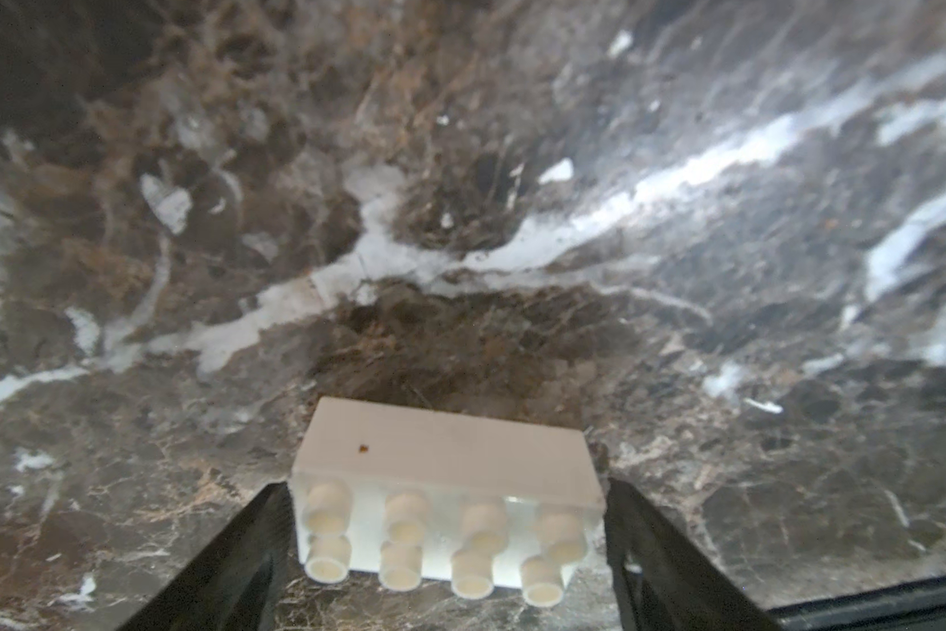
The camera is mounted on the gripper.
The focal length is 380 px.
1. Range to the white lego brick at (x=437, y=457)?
About 83 mm.
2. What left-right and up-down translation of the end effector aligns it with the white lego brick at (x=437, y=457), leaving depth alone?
Left 2 mm; up 20 mm.
